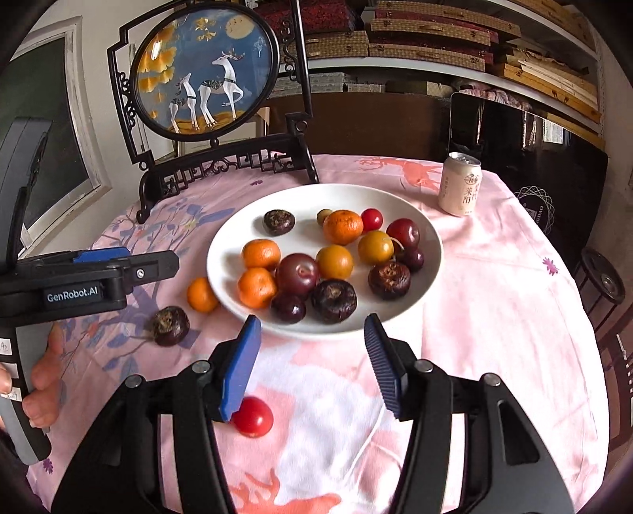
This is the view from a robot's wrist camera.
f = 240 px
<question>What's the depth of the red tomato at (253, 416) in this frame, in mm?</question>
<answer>132mm</answer>
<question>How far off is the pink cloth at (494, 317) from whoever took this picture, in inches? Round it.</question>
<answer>7in</answer>
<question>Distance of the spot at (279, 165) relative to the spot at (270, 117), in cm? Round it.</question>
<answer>81cm</answer>
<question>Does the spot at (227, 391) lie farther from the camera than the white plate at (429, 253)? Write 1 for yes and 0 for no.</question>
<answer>0</answer>
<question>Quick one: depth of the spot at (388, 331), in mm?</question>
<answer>200mm</answer>
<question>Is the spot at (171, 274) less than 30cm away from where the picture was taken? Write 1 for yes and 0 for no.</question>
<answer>1</answer>
